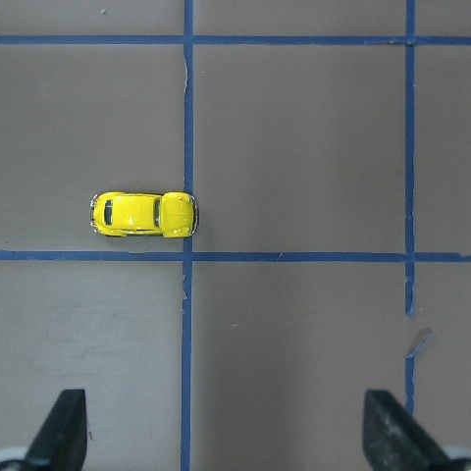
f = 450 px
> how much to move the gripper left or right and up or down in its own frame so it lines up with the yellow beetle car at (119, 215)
In the tool frame, pointing the fingers straight at the yellow beetle car at (119, 215) calls for a shift of 3.2 inches left and 1.9 inches up.
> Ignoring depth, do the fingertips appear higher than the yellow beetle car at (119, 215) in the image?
No.
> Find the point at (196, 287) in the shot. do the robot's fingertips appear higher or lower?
The robot's fingertips are lower in the shot.
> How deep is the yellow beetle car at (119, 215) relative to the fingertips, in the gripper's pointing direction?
The forward offset of the yellow beetle car at (119, 215) from the gripper's fingertips along the approach axis is 12.0 inches.
